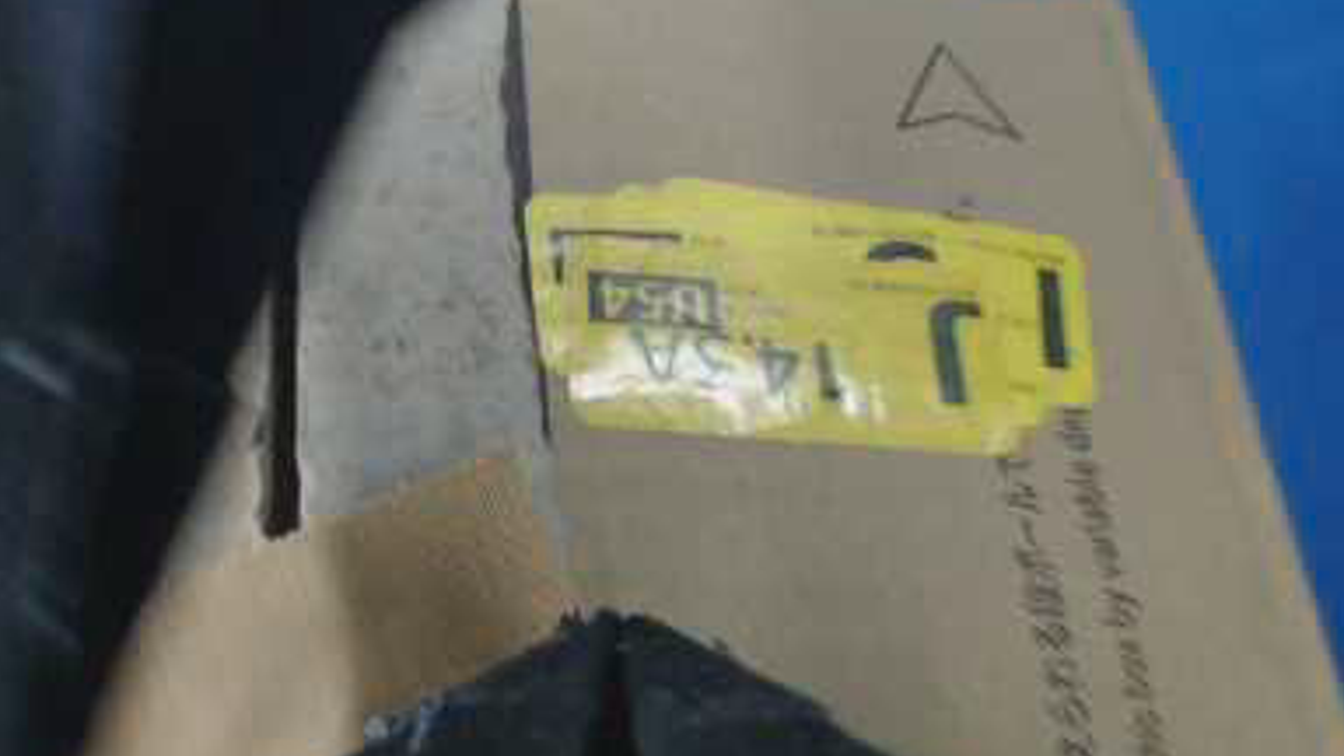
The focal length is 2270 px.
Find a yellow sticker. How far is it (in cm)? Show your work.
Location: (701, 309)
Edge pixels: (533, 295), (1088, 337)
Span in pixels = √((1088 - 533)² + (337 - 295)²) = 557 px
True span ≈ 5.9 cm
Depth = focal length × true span / span in pixels = 2270 × 5.9 / 557 = 24.0 cm
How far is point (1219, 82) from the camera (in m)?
0.430
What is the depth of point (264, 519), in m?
0.210
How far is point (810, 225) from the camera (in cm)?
24.1
